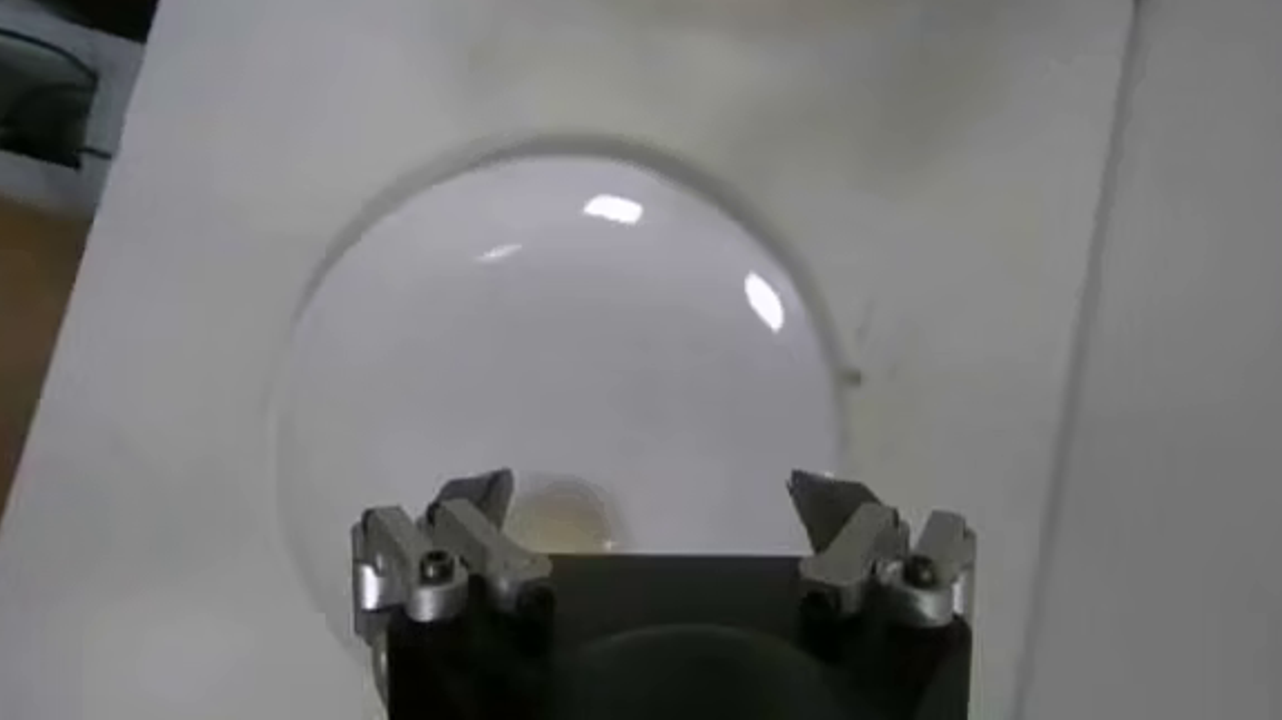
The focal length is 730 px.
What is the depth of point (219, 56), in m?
0.404
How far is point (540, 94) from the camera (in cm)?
43.0
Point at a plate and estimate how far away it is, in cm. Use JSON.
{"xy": [547, 322], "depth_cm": 42.3}
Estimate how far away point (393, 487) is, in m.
0.407
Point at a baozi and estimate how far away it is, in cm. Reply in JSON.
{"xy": [560, 516], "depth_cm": 42.2}
